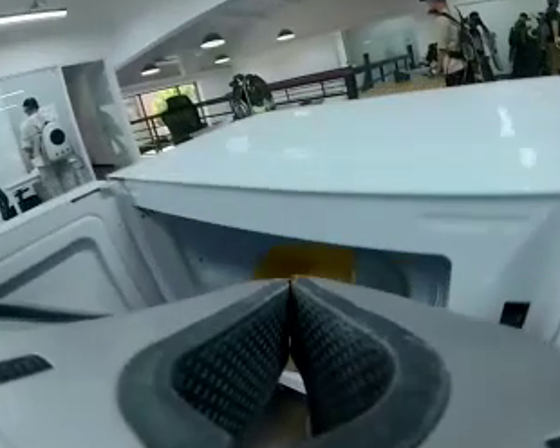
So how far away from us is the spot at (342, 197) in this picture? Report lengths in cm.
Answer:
around 12.1 centimeters
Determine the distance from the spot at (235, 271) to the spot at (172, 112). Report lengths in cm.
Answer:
around 303.2 centimeters
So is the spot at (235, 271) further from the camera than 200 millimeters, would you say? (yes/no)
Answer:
yes
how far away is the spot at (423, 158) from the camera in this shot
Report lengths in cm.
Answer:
around 12.6 centimeters
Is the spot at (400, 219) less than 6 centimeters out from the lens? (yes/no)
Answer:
no
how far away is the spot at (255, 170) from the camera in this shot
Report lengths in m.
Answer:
around 0.175 meters
